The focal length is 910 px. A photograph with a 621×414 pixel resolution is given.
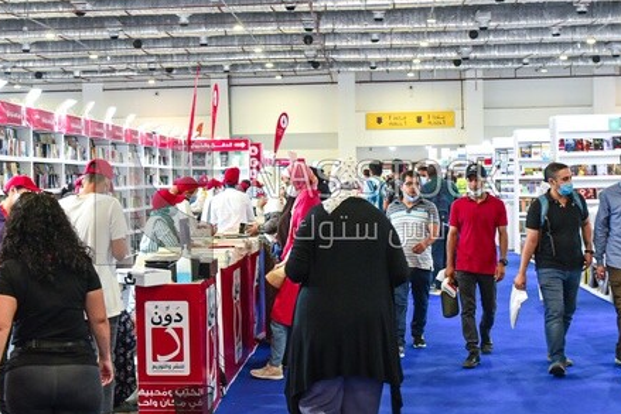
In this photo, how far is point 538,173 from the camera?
1875cm

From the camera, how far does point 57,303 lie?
345cm

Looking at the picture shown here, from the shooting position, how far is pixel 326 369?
413 centimetres

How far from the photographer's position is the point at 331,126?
29924mm

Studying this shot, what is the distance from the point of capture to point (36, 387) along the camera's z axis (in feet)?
11.2

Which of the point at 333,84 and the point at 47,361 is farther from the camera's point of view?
the point at 333,84

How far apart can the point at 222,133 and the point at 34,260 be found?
26820 mm

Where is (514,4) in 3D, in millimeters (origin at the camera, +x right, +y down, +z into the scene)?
(4395, -4366, 19758)

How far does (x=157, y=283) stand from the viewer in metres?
5.58

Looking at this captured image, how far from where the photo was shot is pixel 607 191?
7.40 meters

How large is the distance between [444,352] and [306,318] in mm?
4335

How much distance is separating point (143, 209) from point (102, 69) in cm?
956

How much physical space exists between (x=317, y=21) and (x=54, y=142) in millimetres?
7541

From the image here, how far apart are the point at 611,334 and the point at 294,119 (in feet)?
70.9

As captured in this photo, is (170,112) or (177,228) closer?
(177,228)

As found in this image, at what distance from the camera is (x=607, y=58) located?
2649cm

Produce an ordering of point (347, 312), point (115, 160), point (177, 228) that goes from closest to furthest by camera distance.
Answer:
point (347, 312) → point (177, 228) → point (115, 160)

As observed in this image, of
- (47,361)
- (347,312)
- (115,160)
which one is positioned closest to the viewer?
(47,361)

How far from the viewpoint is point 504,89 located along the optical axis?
97.4 feet

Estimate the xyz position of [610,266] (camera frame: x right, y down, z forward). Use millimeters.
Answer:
(2388, 473, 7297)

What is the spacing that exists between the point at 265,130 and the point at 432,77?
575 centimetres

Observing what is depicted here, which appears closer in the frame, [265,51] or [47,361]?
[47,361]

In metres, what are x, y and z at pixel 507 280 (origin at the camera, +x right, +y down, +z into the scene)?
(3.10, 1.16, 14.42)
